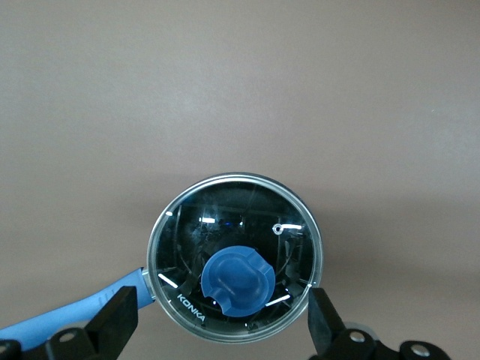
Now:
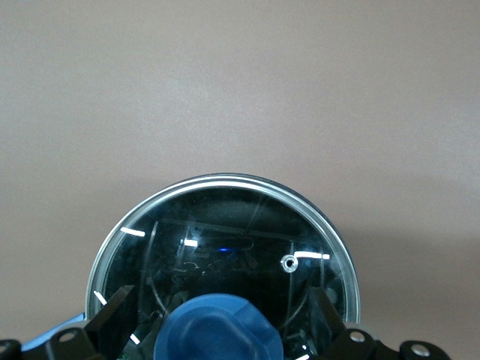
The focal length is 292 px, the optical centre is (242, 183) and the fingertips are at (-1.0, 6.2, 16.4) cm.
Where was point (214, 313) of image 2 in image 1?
[235, 256]
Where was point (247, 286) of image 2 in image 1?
[251, 243]
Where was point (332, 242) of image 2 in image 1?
[305, 216]
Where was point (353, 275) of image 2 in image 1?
[319, 236]
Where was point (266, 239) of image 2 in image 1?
[262, 215]
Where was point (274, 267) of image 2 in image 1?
[268, 231]
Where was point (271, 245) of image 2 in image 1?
[265, 218]
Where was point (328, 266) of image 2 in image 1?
[302, 230]
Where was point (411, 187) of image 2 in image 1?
[365, 175]
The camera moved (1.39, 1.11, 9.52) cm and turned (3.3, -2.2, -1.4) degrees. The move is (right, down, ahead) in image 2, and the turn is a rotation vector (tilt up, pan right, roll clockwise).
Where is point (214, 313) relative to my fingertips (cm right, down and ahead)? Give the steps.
Same point in image 1: (235, 256)
Lens distortion: small
With the camera's turn undone = (235, 256) rotated by (-3.3, 2.2, 1.4) degrees = (244, 274)
Shift in y = 274 - 313 = -39 px
Pixels from centre = 274 - 183 = 91 px
Depth = (focal length × move down - pixels from centre × move ahead) / shift = (292 × 1.11 - 91 × 9.52) / (-39) = (324.12 - 866.32) / (-39) = -542.2 / (-39) = 13.9 cm
Right of the camera = (x - centre x) × depth / focal length = (214 - 242) × 13.9 / 292 = -1.3 cm
Down from the camera = (y - centre y) × depth / focal length = (313 - 183) × 13.9 / 292 = 6.2 cm
From the fingertips = (right, down, depth) - fingertips = (-1.3, 6.2, 13.9) - (-1.0, 6.2, 16.4) = (-0.3, 0.0, -2.5) cm
Would closing now pinch that exact spot? maybe
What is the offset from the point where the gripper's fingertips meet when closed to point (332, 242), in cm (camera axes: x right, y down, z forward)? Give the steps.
Same point in image 1: (305, 216)
Lens distortion: small
With the camera's turn undone = (305, 216) rotated by (-3.3, 2.2, 1.4) degrees = (316, 235)
Shift in x = 316 - 332 = -16 px
Pixels from centre = 316 - 242 = 74 px
Depth = (focal length × move right - pixels from centre × move ahead) / shift = (292 × 1.39 - 74 × 9.52) / (-16) = (405.88 - 704.48) / (-16) = -298.6 / (-16) = 18.7 cm
Right of the camera = (x - centre x) × depth / focal length = (332 - 242) × 18.7 / 292 = 5.8 cm
Down from the camera = (y - centre y) × depth / focal length = (242 - 183) × 18.7 / 292 = 3.8 cm
From the fingertips = (right, down, depth) - fingertips = (5.8, 3.8, 18.7) - (-1.0, 6.2, 16.4) = (6.8, -2.4, 2.3) cm
Would closing now pinch that exact spot? no
